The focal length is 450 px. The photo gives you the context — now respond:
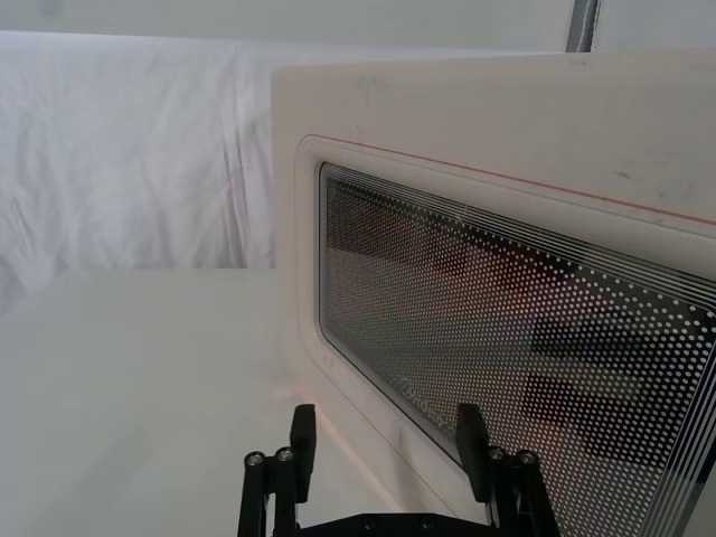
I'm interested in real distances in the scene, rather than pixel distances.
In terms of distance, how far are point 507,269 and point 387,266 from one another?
75mm

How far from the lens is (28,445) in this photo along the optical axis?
316mm

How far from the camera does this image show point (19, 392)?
36.7 cm

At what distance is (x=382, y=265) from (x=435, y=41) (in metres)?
0.734

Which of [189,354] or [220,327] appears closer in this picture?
[189,354]

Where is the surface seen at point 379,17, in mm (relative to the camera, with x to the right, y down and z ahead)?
(34, -462, 806)

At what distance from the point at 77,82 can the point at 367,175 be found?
1.816ft

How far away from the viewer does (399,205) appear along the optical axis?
8.68 inches

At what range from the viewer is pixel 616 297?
0.513 feet

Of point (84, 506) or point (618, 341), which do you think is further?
point (84, 506)

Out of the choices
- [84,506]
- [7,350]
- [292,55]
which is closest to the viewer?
[84,506]

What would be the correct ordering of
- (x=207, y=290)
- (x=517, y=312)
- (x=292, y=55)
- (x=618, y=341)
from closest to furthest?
(x=618, y=341) → (x=517, y=312) → (x=207, y=290) → (x=292, y=55)

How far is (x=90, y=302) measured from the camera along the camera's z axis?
1.672 ft

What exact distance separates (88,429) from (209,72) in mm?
468

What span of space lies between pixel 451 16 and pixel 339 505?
83.8cm

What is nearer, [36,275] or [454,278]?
[454,278]

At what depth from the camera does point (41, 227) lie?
0.647 m

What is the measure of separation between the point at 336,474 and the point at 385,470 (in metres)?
0.042

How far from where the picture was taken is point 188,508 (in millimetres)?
276

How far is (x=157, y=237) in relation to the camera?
0.670 metres

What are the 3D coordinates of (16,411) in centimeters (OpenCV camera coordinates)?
(-27.3, 11.2, 34.7)

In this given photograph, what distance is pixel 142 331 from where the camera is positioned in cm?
45.7

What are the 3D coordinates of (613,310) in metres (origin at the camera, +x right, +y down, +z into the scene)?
(0.090, 0.015, 0.158)
